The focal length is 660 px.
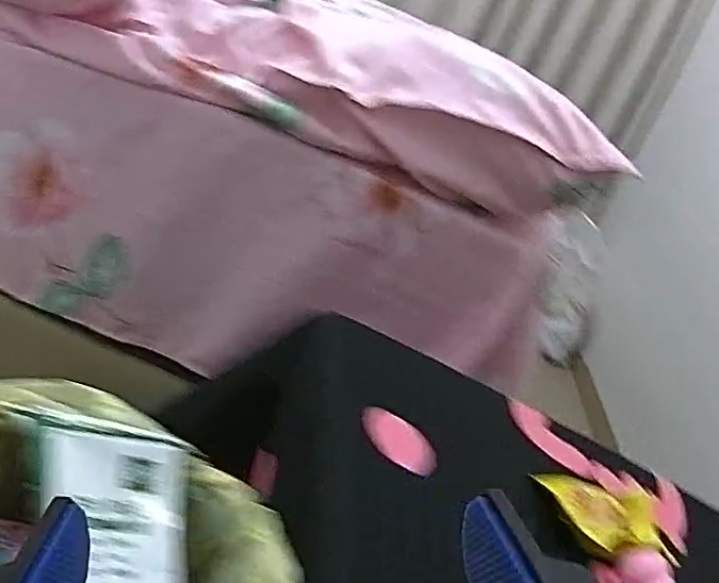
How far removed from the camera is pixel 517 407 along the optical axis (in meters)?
0.48

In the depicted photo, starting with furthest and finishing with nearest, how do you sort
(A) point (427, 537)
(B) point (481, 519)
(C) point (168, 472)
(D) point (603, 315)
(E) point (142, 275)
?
(D) point (603, 315), (E) point (142, 275), (A) point (427, 537), (C) point (168, 472), (B) point (481, 519)

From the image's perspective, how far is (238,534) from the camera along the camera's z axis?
10.49 inches

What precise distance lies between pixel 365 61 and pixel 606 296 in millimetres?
1697

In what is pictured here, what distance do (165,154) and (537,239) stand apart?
0.35 meters

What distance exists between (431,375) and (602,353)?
1.61 metres

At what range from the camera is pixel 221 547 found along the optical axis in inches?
10.46

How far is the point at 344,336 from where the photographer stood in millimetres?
428

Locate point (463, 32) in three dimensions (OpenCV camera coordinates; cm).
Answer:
(38.5, -91.2, 216.8)

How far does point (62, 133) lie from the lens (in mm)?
543

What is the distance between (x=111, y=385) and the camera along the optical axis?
648 millimetres

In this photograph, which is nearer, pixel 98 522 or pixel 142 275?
pixel 98 522

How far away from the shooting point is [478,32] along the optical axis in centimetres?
216.1

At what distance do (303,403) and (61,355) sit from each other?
1.279ft

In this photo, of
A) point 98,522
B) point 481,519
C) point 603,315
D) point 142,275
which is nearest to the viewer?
point 481,519

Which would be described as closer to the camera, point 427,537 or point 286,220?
point 427,537

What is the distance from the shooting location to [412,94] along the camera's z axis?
53.0cm

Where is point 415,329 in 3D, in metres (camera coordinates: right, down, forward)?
(0.052, 0.034, 0.600)

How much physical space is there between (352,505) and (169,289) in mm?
369

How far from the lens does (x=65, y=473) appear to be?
0.752 feet

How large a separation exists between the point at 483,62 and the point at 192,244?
0.31m

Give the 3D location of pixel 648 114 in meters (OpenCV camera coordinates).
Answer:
(1.074, -0.661, 2.192)
